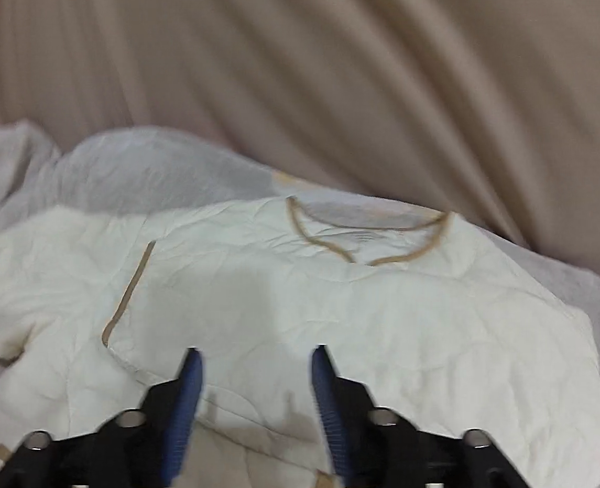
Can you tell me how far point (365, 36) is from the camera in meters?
0.299

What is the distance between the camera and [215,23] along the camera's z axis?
0.331m

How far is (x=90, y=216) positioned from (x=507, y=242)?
543 mm

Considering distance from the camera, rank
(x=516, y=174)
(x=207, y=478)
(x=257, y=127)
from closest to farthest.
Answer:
(x=207, y=478) → (x=516, y=174) → (x=257, y=127)

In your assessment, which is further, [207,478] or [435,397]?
[435,397]

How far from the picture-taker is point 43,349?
0.615 feet

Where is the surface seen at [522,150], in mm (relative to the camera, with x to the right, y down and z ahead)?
(275, -120, 321)

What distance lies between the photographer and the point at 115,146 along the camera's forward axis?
0.435 metres

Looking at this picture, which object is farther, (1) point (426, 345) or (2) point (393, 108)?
(2) point (393, 108)

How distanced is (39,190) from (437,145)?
58.9cm

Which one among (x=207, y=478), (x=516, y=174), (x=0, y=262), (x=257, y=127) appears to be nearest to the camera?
(x=207, y=478)

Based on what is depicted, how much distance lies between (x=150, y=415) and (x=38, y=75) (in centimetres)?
67.1

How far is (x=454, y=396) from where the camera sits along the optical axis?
213mm

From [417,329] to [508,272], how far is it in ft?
0.463

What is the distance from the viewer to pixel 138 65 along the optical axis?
39.6 cm

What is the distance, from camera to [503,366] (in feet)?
0.748

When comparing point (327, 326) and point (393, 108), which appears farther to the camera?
point (393, 108)

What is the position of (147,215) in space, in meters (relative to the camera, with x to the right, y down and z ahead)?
(-0.179, -0.037, 0.357)

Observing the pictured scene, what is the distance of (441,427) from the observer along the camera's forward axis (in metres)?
0.196

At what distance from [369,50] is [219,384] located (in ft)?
1.160

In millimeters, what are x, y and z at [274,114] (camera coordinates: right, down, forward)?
(-29, -170, 402)

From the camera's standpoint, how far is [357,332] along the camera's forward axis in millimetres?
256

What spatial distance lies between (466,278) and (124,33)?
0.543 meters
